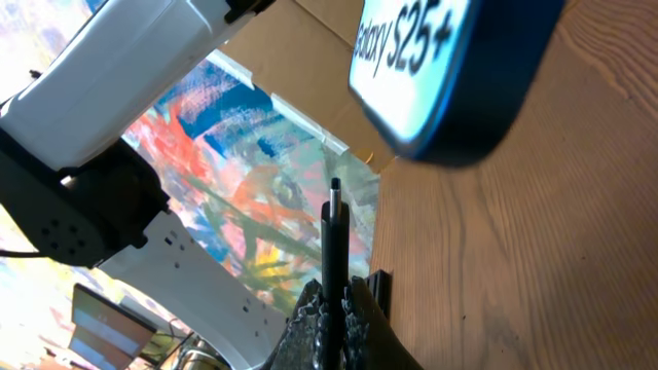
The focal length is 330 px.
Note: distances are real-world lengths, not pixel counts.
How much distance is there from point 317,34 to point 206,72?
1.000 feet

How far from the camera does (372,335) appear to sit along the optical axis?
2.52 inches

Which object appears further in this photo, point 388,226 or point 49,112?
point 388,226

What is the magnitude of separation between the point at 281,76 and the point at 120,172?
0.549 metres

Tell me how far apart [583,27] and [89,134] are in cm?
65.8

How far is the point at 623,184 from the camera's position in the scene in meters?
0.318

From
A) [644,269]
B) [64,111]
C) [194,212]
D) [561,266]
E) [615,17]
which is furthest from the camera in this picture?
[194,212]

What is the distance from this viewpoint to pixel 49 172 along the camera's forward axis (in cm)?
24.0

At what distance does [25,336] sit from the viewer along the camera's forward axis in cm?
217.7

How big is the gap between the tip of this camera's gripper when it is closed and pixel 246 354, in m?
0.310

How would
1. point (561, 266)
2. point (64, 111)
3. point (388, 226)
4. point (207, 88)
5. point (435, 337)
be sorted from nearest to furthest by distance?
point (64, 111), point (561, 266), point (435, 337), point (388, 226), point (207, 88)

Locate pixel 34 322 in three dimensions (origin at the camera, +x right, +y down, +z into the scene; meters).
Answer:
(-1.753, 0.836, 1.990)

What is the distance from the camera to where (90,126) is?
226 mm

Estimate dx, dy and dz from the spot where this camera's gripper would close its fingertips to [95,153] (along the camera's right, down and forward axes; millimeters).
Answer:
(-174, -57, 155)

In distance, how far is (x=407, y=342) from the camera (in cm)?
44.1

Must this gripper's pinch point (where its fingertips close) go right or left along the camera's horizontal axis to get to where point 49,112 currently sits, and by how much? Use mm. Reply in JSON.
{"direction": "left", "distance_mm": 182}

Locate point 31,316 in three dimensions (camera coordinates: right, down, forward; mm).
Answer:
(-1727, 779, 1940)

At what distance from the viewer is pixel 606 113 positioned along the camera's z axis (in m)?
0.381

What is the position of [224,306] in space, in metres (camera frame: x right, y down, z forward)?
(-0.107, 0.130, 0.350)

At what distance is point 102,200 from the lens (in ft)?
0.900

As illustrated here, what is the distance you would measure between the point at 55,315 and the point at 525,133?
2.418 metres

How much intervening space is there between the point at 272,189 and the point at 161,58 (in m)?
0.829

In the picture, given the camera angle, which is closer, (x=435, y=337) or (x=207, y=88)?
(x=435, y=337)

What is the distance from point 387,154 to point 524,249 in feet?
1.668

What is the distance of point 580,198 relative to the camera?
1.137 feet

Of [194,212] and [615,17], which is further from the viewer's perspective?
[194,212]

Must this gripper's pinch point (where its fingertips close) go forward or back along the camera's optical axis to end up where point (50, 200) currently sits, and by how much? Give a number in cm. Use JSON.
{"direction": "forward", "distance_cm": 14.2}
